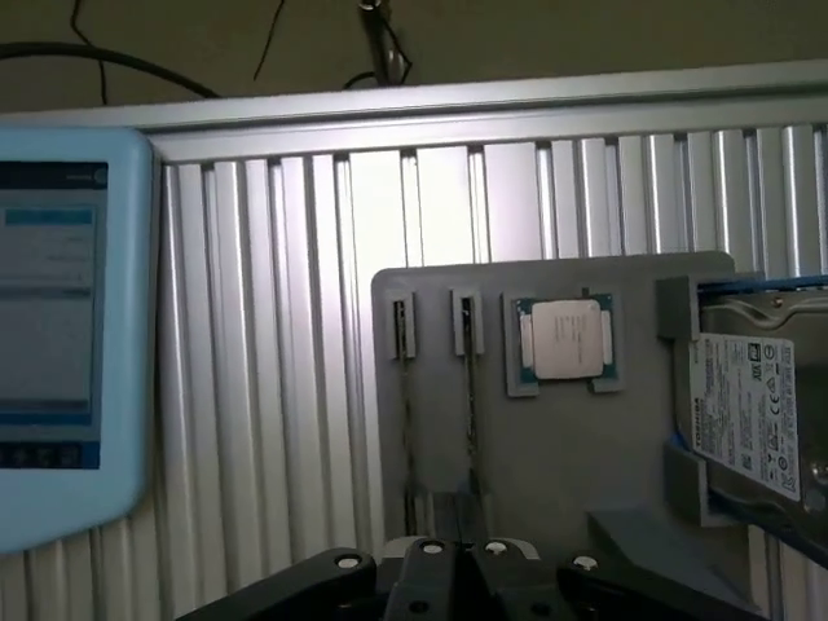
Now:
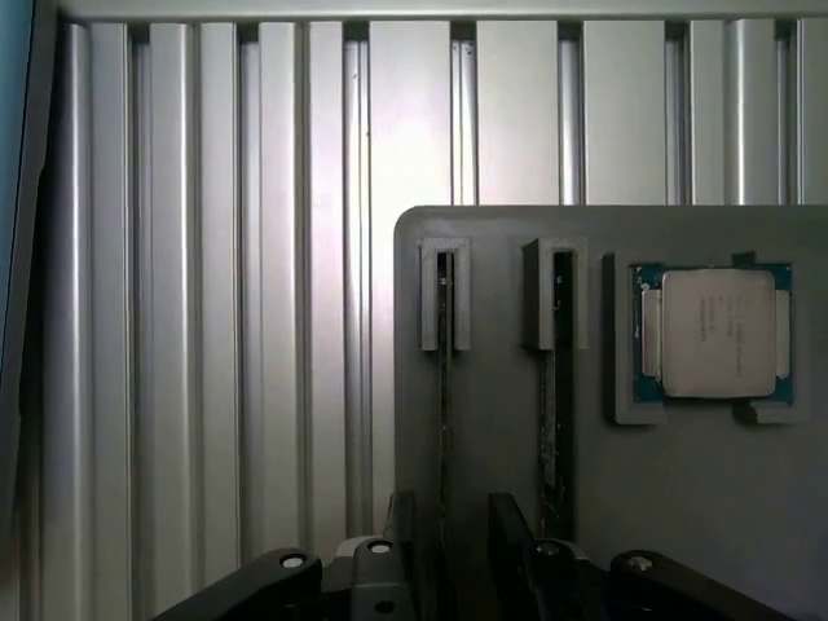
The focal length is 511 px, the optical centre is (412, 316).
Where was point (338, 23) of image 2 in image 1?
[330, 155]
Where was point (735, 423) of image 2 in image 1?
[585, 393]
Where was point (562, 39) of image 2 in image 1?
[472, 153]
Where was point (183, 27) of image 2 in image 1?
[234, 164]
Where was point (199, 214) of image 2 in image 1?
[250, 279]
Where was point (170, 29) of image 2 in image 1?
[226, 165]
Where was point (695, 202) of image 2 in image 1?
[560, 255]
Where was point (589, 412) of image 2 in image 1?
[495, 390]
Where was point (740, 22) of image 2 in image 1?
[583, 141]
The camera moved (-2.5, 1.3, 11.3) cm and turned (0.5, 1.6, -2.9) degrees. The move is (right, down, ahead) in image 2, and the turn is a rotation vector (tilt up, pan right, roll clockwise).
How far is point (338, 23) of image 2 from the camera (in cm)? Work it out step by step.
Match in image 1: (330, 155)
Lens distortion: small
With the camera's turn undone = (330, 155) rotated by (-0.5, -1.6, 2.9) degrees = (324, 155)
Shift in y = 155 − 23 = 132 px
Pixels from centre = 155 − 316 = -161 px
Depth = (focal length × move down − pixels from centre × move ahead) / shift = (511 × 1.3 − (-161) × 11.3) / 132 = (664.3 − (-1819.3)) / 132 = 2483.6 / 132 = 18.8 cm
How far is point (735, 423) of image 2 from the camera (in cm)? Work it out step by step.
Match in image 1: (585, 393)
Lens distortion: small
With the camera's turn undone = (585, 393) rotated by (-0.5, -1.6, 2.9) degrees = (565, 405)
Shift in x = 565 − 735 = -170 px
Pixels from centre = 565 − 412 = 153 px
Depth = (focal length × move right − pixels from centre × move ahead) / shift = (511 × (-2.5) − 153 × 11.3) / (-170) = (-1277.5 − 1728.9) / (-170) = -3006.4 / (-170) = 17.7 cm
